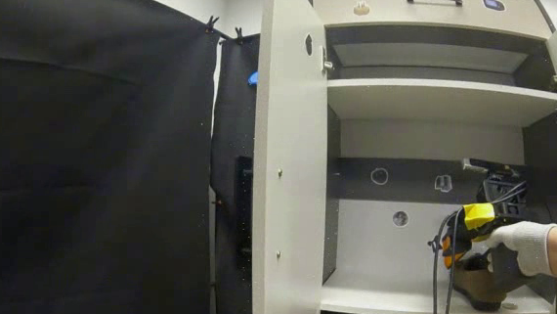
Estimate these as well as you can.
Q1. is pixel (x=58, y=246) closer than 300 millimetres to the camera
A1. no

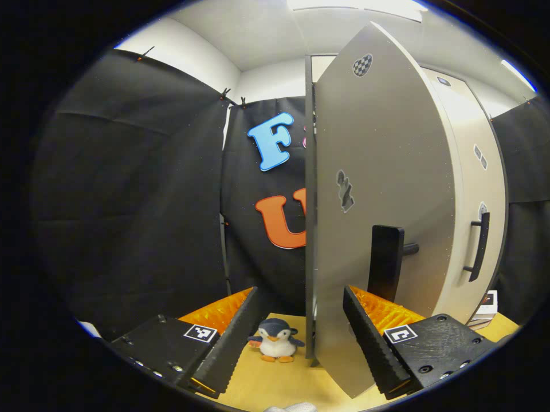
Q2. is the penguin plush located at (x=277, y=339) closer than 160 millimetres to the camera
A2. no

